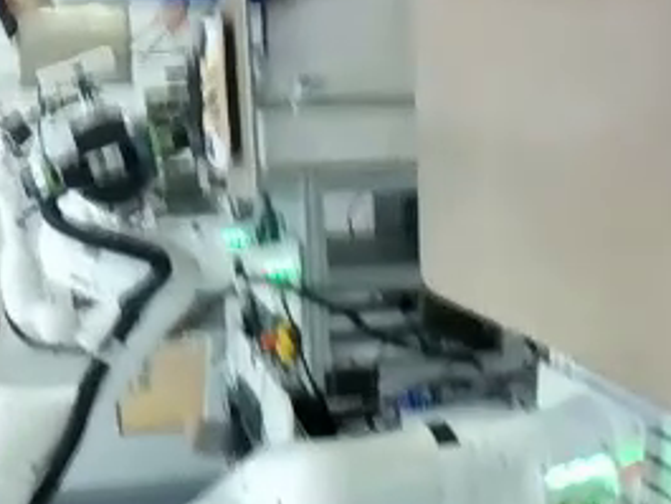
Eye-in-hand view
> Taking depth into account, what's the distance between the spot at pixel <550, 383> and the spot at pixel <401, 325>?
1674 mm
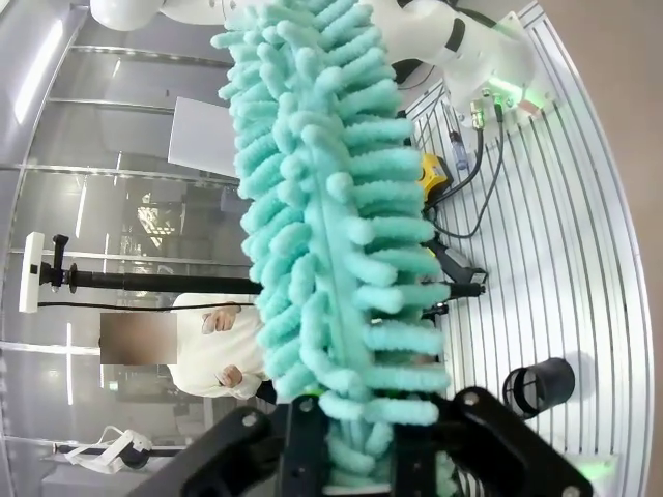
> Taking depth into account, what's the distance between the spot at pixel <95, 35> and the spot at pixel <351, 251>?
3954 mm
